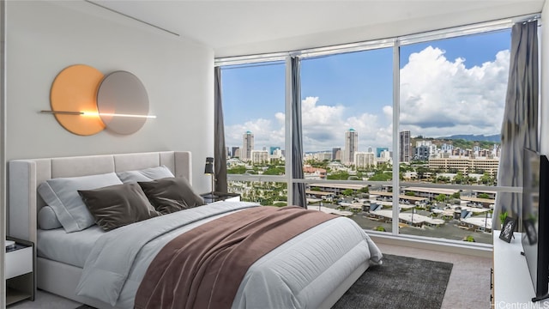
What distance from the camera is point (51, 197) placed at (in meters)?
3.26

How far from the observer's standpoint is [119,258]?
2.62 meters

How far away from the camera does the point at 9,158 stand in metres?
3.19

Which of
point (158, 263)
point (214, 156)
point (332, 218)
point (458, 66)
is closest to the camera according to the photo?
point (158, 263)

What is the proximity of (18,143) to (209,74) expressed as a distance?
9.19ft

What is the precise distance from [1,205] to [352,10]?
3.90 m

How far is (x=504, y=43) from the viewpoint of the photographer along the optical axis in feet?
13.5

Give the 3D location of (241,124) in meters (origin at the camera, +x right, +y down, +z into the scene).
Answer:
(-0.49, -0.45, 5.74)

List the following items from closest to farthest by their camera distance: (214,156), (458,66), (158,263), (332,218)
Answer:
1. (158,263)
2. (332,218)
3. (458,66)
4. (214,156)

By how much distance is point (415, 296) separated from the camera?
3.05 m

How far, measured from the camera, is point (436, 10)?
4.06 meters

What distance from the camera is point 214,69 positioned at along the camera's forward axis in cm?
567

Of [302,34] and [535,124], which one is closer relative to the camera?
[535,124]

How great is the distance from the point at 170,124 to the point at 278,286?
125 inches

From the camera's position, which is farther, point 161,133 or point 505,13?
point 161,133

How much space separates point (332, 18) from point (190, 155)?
2380 mm

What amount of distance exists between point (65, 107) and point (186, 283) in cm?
230

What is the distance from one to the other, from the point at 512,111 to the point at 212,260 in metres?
3.50

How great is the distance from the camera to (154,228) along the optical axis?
2.87m

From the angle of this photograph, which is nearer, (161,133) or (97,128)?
(97,128)

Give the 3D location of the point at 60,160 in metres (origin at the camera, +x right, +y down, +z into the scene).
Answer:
(-1.95, 0.05, 3.50)

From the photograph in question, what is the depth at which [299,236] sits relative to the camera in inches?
114

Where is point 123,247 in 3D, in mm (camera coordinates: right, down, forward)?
(-1047, 647, 2672)
